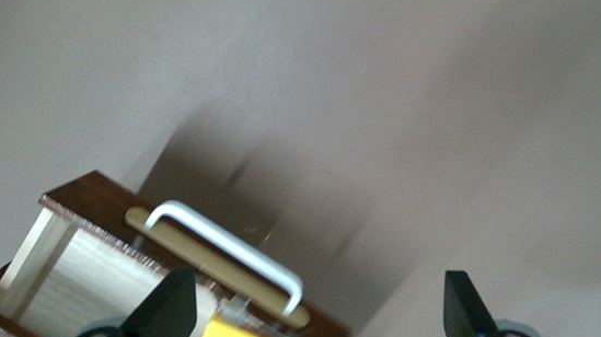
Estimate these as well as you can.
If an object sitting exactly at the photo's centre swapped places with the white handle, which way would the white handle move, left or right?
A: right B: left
A
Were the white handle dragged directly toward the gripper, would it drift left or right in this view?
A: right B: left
A
